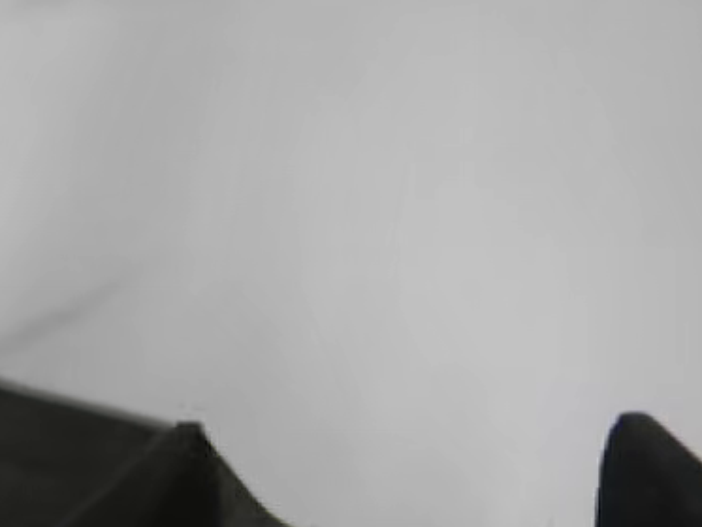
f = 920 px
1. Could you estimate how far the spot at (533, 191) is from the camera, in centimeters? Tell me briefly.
The spot at (533, 191) has a depth from the camera of 33.4 centimeters.
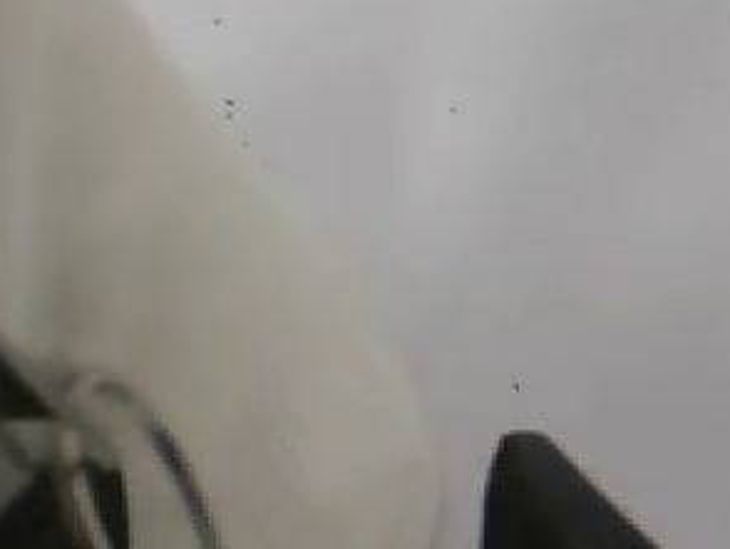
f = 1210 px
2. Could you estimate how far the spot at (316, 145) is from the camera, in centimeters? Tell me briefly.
The spot at (316, 145) has a depth from the camera of 17.0 centimeters.
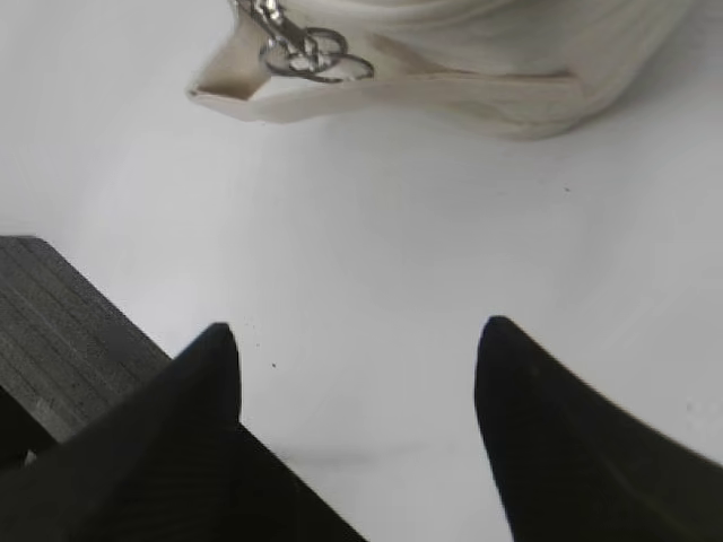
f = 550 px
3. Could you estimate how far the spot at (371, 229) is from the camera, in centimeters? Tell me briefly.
The spot at (371, 229) has a depth from the camera of 22.4 centimeters.
